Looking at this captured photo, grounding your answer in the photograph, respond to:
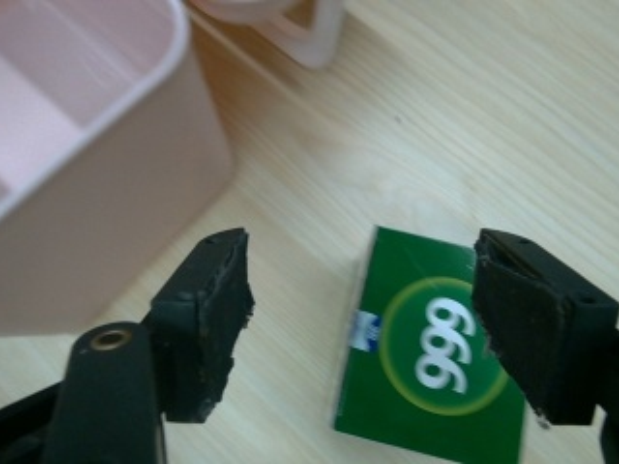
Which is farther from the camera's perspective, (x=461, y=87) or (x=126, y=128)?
(x=461, y=87)

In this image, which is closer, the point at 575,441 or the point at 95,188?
the point at 95,188

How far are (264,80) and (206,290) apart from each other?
0.781 ft

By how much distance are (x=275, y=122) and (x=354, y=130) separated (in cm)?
5.2

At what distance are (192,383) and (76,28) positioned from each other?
12.09 inches

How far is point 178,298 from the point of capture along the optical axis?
7.2cm

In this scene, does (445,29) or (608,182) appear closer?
(608,182)

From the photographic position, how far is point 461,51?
0.290 meters

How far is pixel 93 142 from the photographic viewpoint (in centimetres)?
13.9

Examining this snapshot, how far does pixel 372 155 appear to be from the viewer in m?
0.271

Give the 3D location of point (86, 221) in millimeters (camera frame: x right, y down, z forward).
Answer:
(-89, -4, 170)

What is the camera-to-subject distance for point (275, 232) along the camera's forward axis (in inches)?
10.20

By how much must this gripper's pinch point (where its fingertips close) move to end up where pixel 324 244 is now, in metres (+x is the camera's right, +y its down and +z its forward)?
(-0.004, 0.001, 0.145)

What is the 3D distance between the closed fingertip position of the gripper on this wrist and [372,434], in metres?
0.087

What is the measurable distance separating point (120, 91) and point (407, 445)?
0.267 meters

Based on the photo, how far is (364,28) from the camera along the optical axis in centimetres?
29.4

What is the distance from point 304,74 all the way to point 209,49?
0.068 meters

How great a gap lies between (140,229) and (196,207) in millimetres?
43

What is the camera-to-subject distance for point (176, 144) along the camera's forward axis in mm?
183

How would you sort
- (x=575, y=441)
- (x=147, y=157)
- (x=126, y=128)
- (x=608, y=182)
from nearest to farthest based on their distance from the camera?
(x=126, y=128) < (x=147, y=157) < (x=575, y=441) < (x=608, y=182)

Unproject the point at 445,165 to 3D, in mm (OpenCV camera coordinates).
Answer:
(88, -43, 269)

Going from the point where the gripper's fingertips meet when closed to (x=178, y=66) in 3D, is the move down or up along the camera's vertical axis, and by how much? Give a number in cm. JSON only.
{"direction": "up", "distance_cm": 6.4}

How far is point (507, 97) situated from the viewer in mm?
281

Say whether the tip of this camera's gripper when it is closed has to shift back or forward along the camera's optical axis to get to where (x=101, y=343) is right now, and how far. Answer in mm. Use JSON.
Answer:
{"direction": "back", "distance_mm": 45}

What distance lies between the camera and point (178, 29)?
144mm

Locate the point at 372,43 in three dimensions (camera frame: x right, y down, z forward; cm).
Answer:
(4.4, -13.2, 29.1)

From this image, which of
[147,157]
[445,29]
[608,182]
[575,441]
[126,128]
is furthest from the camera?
[445,29]
